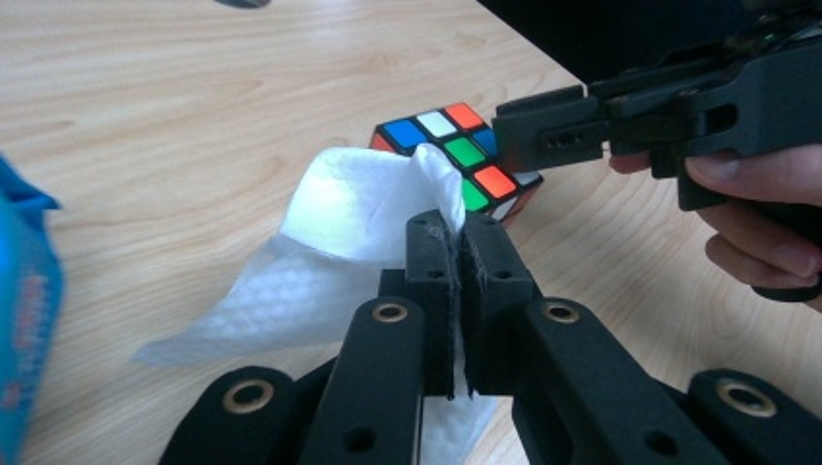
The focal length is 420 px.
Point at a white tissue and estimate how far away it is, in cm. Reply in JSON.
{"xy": [309, 276], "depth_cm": 11.0}
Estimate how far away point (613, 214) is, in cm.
28.5
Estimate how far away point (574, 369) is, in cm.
5.8
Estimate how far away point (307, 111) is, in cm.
25.0
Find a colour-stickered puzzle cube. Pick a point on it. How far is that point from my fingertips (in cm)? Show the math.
Where the fingertips would meet: pixel (446, 260), depth ≈ 11.4 cm
Colour-stickered puzzle cube: pixel (497, 190), depth ≈ 17.0 cm
Forward = object depth - fingertip depth = 17.0 - 11.4 = 5.6 cm
Right of the fingertips ≈ 2.5 cm
Down from the fingertips ≈ -2.4 cm
Total distance = √(forward² + right² + down²) = √(5.6² + 2.5² + (-2.4)²) = 6.6 cm
